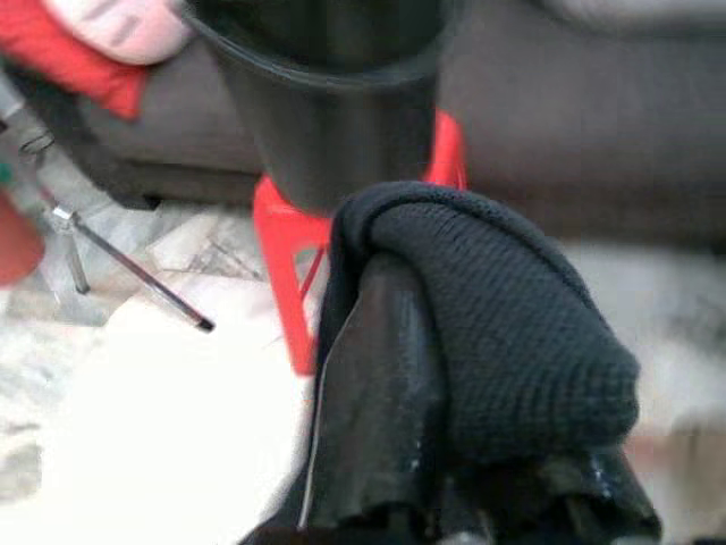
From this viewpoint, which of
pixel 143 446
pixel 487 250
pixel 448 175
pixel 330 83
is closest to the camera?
pixel 487 250

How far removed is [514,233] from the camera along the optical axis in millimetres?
64

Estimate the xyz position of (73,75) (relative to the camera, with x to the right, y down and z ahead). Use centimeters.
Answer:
(-56.9, -37.0, 89.0)

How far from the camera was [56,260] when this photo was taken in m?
1.244

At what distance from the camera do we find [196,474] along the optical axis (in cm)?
82.2

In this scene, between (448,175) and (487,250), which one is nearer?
(487,250)

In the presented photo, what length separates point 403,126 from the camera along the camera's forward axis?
0.475 meters

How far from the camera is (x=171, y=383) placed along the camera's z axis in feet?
3.099

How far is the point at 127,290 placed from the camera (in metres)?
1.131

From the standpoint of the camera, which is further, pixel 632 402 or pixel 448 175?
pixel 448 175

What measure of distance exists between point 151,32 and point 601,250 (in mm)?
1031

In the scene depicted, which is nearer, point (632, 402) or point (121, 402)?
point (632, 402)

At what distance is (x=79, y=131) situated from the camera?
3.577 ft

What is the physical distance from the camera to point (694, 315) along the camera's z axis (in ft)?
2.914

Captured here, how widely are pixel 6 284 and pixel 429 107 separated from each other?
1.259 m

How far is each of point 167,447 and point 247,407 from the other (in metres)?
0.164

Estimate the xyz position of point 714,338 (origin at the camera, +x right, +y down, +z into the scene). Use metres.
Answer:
(0.658, 0.139, 0.856)

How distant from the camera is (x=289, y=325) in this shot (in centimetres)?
79.1

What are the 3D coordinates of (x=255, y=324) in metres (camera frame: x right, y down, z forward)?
(-0.239, 0.130, 1.008)

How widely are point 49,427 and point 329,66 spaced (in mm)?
941

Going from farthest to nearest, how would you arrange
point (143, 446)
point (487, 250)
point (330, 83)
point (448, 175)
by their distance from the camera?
point (143, 446), point (448, 175), point (330, 83), point (487, 250)

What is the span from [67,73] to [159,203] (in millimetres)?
488

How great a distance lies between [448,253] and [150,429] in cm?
98.2
